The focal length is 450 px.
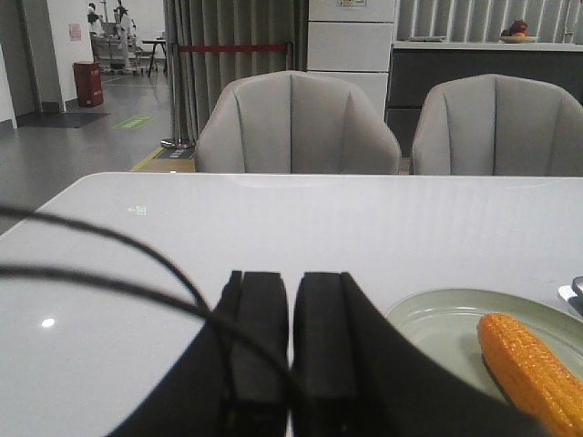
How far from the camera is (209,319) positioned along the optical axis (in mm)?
86

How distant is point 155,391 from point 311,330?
3.3 centimetres

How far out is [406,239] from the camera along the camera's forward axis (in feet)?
2.013

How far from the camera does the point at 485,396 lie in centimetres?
6.8

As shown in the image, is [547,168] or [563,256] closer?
[563,256]

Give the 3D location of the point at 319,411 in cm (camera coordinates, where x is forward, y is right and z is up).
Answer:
(7.6, 0.5, -3.6)

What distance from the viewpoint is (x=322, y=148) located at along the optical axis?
3.751 ft

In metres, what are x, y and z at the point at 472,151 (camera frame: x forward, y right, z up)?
(1.161, 0.466, 0.121)

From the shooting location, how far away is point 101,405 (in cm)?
34.0

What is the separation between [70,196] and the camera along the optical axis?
0.762 m

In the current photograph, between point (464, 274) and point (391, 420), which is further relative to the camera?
point (464, 274)

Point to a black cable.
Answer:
[122,238]

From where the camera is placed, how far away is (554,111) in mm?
1125

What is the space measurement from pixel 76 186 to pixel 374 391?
840mm

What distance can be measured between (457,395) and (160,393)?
4.5 centimetres

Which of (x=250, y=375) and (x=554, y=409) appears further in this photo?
(x=554, y=409)

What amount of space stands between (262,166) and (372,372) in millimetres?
1072

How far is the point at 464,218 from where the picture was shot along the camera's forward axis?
0.688 meters
